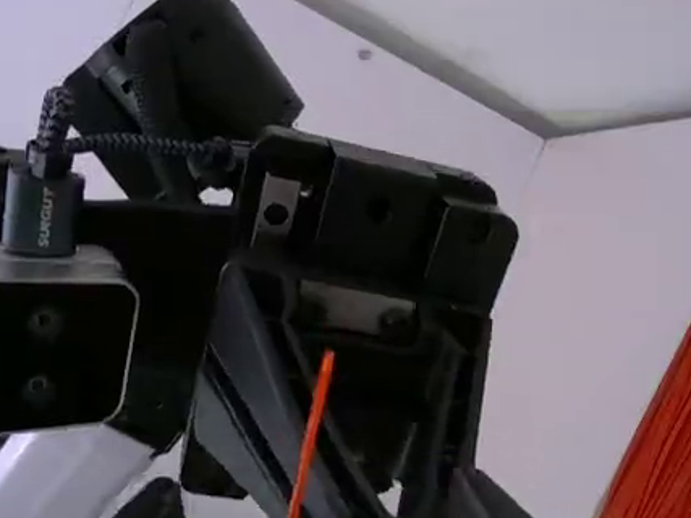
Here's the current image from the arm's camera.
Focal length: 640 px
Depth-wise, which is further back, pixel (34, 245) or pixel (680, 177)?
Pixel (680, 177).

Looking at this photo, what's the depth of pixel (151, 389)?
9 inches.

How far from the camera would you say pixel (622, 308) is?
26 inches.

